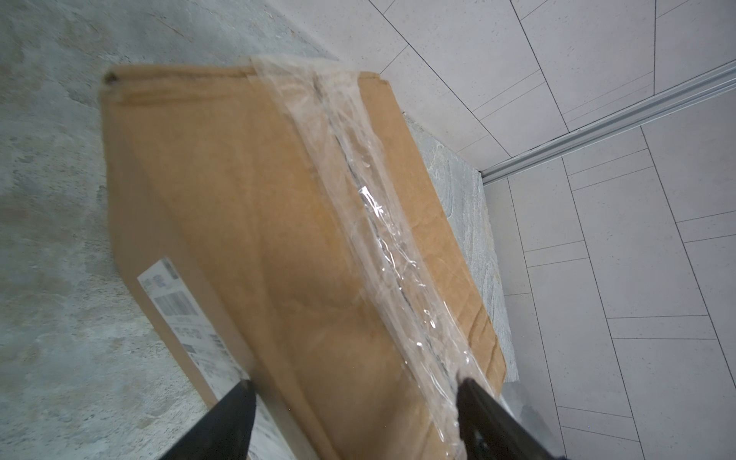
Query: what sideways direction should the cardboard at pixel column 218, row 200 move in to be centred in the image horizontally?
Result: right
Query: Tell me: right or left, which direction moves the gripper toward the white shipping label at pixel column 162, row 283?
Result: left
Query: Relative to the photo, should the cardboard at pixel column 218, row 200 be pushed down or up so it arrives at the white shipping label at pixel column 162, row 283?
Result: down
